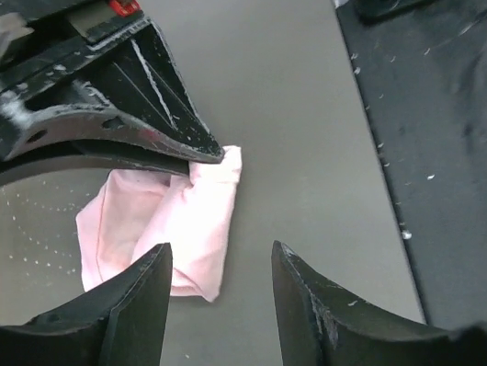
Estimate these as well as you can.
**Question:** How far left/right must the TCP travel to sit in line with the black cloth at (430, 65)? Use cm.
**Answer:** right by 11.8 centimetres

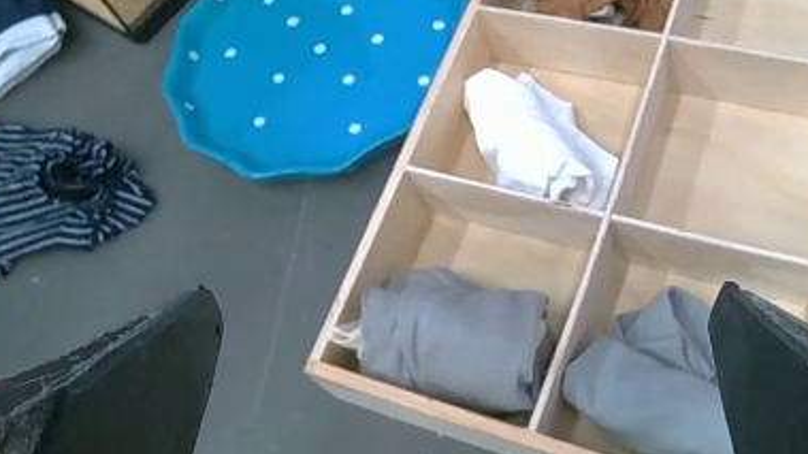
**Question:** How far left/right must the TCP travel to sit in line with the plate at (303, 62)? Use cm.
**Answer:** left by 11.1 centimetres

